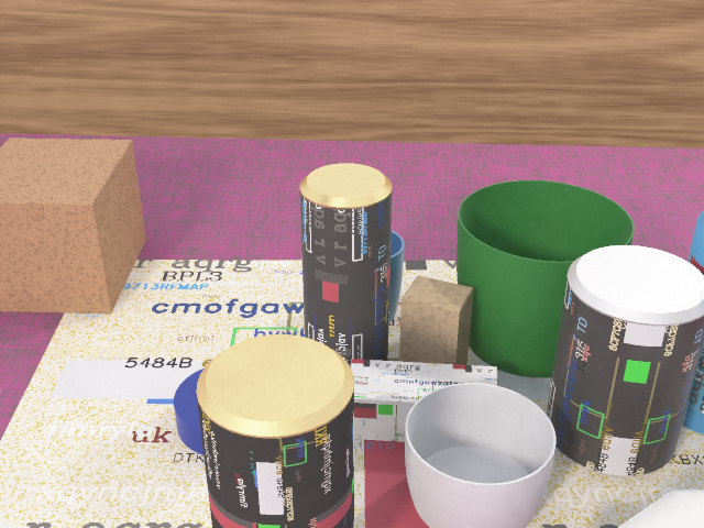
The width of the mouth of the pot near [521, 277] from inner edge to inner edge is 106 millimeters.
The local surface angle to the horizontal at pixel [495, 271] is 89 degrees.
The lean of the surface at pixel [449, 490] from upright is 1 degree.
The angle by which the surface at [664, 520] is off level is 30 degrees.
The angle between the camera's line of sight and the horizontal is 31 degrees.
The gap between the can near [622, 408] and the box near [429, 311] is 57 millimeters.
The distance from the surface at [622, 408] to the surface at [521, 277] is 97 millimeters.
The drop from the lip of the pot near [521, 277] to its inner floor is 88 millimeters.
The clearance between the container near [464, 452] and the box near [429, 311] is 45 millimeters.
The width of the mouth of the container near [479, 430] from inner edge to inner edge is 74 millimeters.
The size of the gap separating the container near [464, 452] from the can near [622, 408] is 23 millimeters.
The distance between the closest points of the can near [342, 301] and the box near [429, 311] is 10 millimeters.
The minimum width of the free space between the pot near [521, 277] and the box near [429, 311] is 6 millimeters.
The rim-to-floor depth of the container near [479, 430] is 41 millimeters.
